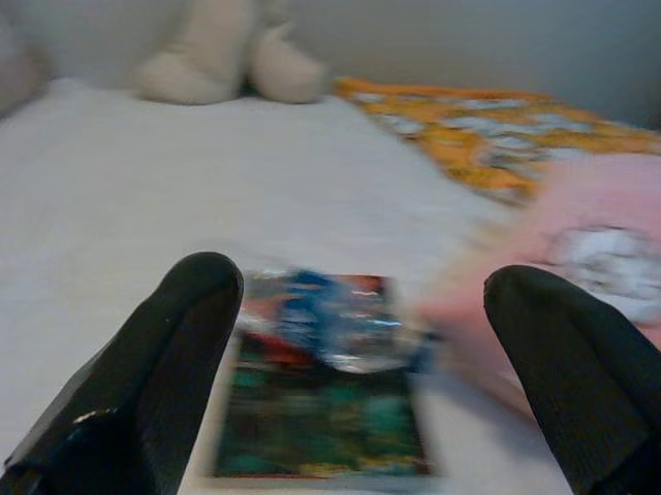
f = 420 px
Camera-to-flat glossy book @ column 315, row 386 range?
0.307 metres.

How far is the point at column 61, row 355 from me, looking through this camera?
0.324 metres.

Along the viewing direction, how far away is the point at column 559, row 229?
0.301 metres.

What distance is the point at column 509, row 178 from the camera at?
0.683 metres.

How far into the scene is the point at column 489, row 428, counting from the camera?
0.298 metres.

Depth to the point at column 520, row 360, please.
0.092 metres.

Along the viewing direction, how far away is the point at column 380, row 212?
0.592 metres.

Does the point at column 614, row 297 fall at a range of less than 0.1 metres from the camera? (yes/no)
No.

